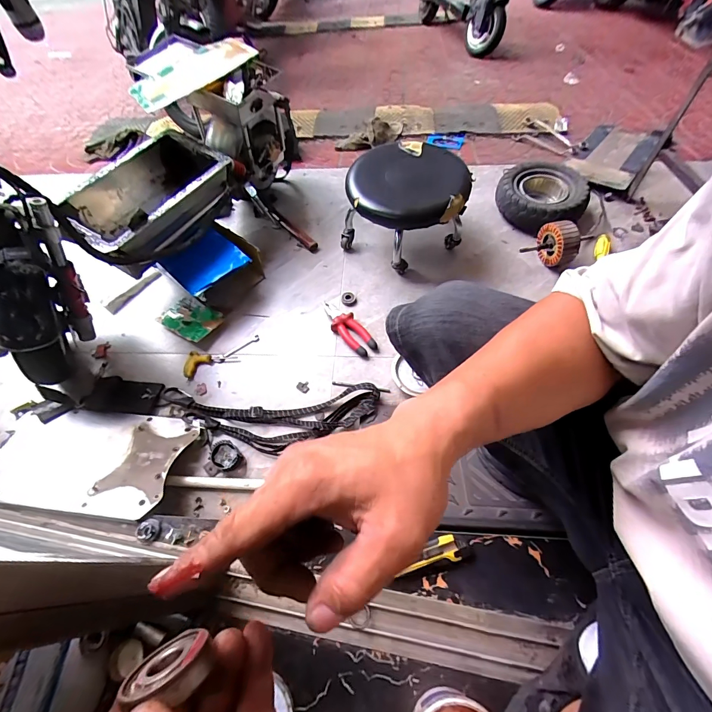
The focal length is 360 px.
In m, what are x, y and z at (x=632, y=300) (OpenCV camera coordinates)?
(0.202, -0.041, 0.260)

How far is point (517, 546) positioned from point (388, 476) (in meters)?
0.533

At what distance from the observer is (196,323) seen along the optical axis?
0.931m

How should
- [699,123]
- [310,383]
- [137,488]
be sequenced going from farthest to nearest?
[699,123], [310,383], [137,488]

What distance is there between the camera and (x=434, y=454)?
21.1 centimetres

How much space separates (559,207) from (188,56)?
112.0 centimetres

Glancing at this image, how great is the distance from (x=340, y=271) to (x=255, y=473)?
1.931 feet

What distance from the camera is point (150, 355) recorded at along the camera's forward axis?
929mm

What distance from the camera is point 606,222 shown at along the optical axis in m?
1.074

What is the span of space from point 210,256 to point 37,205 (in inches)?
13.27

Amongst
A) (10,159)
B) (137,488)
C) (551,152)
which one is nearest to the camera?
(137,488)

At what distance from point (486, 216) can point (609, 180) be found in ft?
1.422

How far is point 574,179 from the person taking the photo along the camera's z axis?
109.8cm

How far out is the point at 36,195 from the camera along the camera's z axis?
668mm

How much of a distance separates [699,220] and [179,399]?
35.29 inches

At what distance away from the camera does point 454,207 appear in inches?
34.23

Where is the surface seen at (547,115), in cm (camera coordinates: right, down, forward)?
(80.1, -100.6, 149.3)

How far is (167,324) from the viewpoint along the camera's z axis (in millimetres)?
946

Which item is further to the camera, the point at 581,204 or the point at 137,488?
the point at 581,204

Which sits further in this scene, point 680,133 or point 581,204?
point 680,133

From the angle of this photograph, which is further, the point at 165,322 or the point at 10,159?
the point at 10,159

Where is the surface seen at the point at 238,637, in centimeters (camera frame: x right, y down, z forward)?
(-6.1, 14.7, 18.5)

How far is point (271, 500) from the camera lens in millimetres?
189
